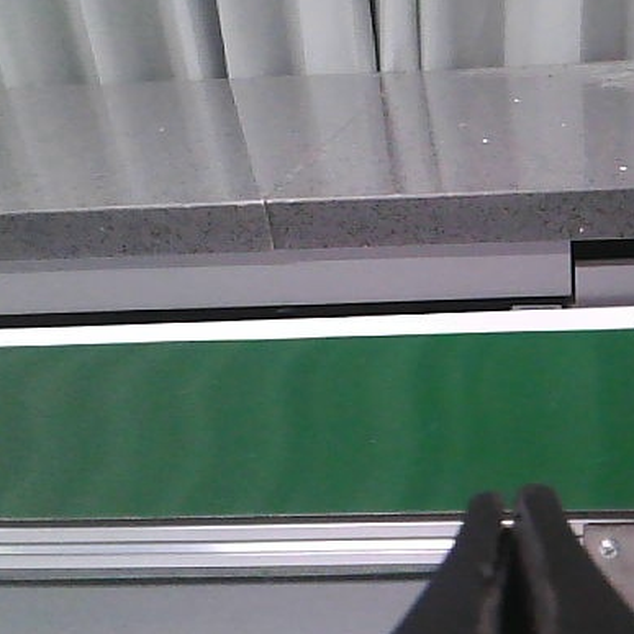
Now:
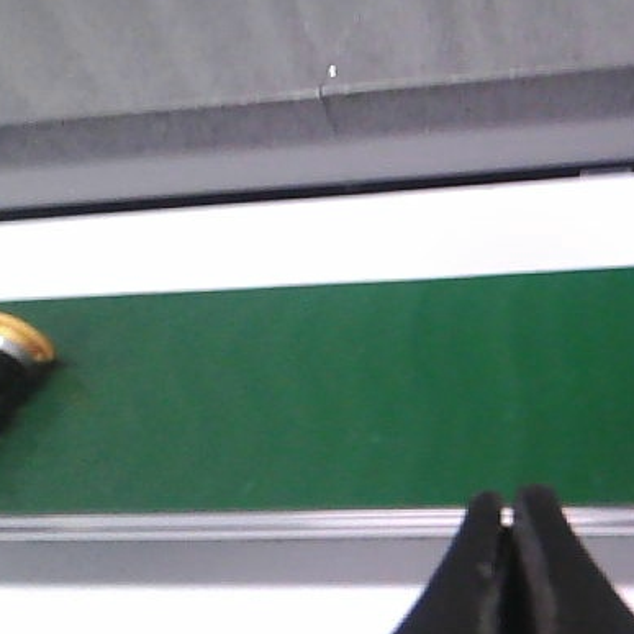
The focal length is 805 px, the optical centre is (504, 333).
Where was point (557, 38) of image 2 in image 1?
[495, 176]
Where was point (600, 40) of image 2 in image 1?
[534, 178]
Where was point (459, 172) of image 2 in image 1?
[394, 297]
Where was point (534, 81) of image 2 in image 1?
[471, 203]
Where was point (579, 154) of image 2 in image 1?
[511, 288]
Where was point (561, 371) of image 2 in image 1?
[471, 407]
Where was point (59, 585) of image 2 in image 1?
out of view
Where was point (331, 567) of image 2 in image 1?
out of view
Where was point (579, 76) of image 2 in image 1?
[512, 201]
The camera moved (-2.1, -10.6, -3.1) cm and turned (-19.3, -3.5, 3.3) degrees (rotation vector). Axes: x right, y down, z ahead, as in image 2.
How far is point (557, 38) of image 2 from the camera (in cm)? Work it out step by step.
Match in image 1: (495, 176)
Lens distortion: small
With the camera's turn undone = (495, 176) rotated by (19.3, 3.5, -3.3) degrees = (528, -139)
Shift in y = -139 − 38 = -177 px
Pixels from centre = -139 − 333 = -472 px
Depth = (focal length × move down − pixels from centre × move ahead) / shift = (805 × (-10.6) − (-472) × (-3.1)) / (-177) = (-8533 − 1463.2) / (-177) = -9996.2 / (-177) = 56.5 cm
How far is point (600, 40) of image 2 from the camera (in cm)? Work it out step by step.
Match in image 1: (534, 178)
Lens distortion: small
With the camera's turn undone = (534, 178) rotated by (19.3, 3.5, -3.3) degrees = (573, -140)
Shift in y = -140 − 40 = -180 px
Pixels from centre = -140 − 333 = -473 px
Depth = (focal length × move down − pixels from centre × move ahead) / shift = (805 × (-10.6) − (-473) × (-3.1)) / (-180) = (-8533 − 1466.3) / (-180) = -9999.3 / (-180) = 55.6 cm
